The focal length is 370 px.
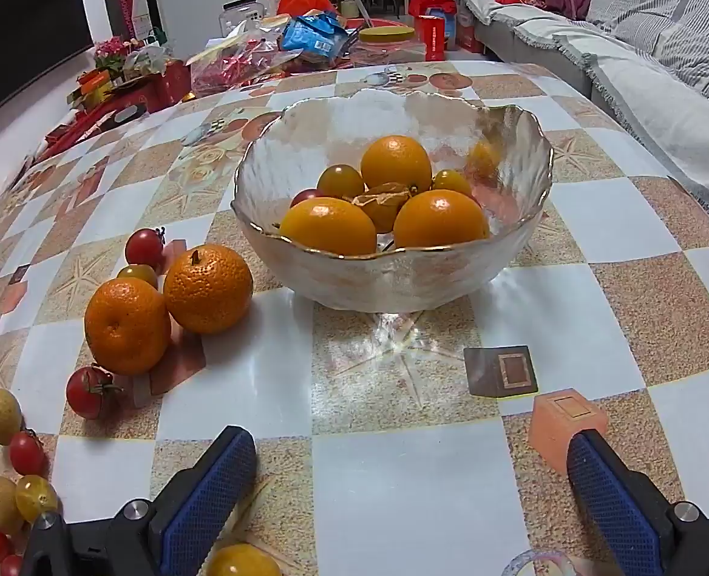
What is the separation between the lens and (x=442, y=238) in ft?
0.415

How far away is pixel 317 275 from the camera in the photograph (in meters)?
0.107

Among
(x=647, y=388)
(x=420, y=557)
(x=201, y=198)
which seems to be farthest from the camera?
(x=201, y=198)

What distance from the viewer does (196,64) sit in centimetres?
71.9

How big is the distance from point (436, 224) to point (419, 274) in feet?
0.102

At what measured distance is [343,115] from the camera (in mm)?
182

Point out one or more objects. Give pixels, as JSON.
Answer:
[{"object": "glass bowl", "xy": [394, 273]}]

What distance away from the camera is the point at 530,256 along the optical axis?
156 mm

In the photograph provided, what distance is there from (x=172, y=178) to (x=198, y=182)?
33 millimetres

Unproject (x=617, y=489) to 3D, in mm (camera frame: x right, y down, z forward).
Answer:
(60, 47, 62)

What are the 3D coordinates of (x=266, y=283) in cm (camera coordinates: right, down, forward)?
(-3.9, -0.2, 16.3)

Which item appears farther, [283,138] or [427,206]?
[283,138]

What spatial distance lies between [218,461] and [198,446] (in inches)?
1.40

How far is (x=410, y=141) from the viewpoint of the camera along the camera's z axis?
0.168 meters

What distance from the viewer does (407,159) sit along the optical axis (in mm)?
162

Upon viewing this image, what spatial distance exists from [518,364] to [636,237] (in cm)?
11.3

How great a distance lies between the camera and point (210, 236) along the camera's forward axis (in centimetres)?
19.2
